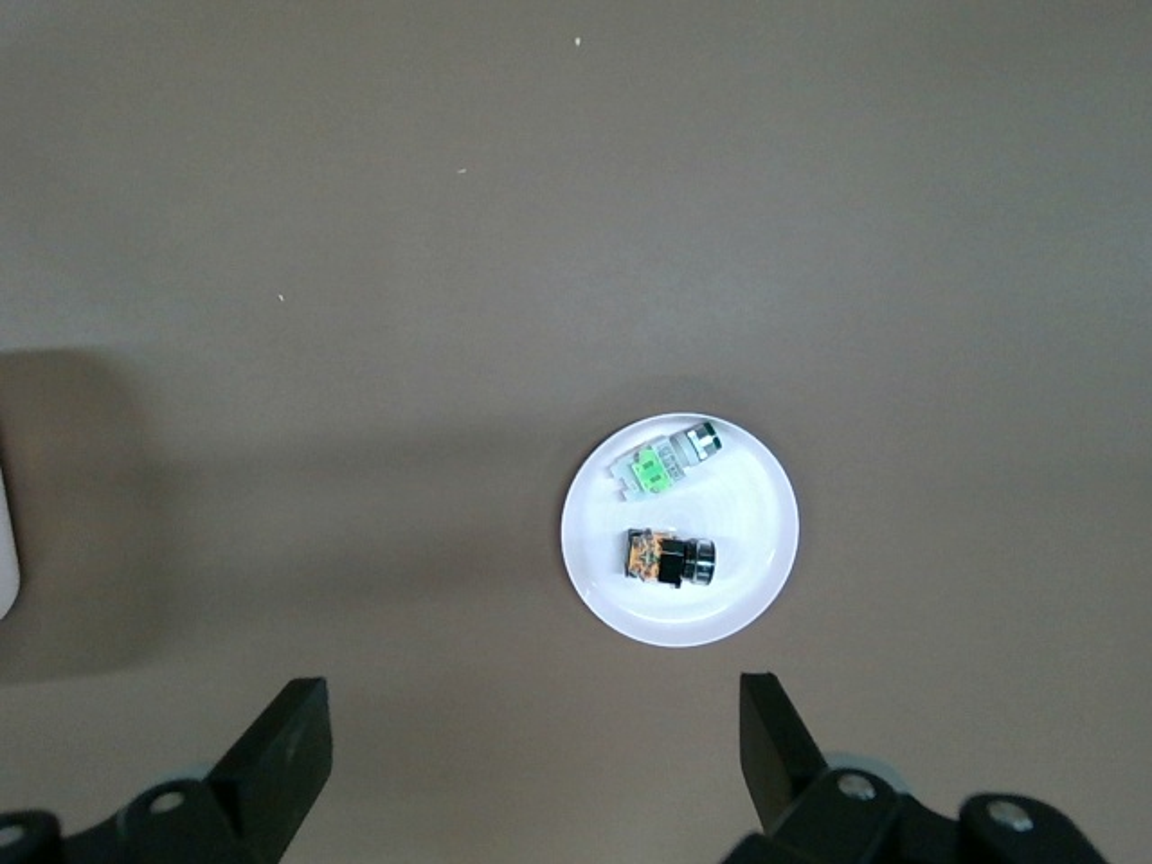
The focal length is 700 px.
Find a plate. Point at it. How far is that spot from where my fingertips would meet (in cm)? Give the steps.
Where the fingertips would meet: at (534, 688), depth: about 16.4 cm
Plate: at (733, 503), depth: about 55.0 cm
Ahead = object depth - fingertip depth = 55.0 - 16.4 = 38.6 cm
Right of the fingertips: about 13.2 cm
Down from the fingertips: about -0.6 cm
Distance = sqrt(ahead^2 + right^2 + down^2) = sqrt(38.6^2 + 13.2^2 + (-0.6)^2) = 40.8 cm
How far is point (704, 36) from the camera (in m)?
0.517
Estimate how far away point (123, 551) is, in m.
0.543
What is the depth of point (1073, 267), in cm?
54.2
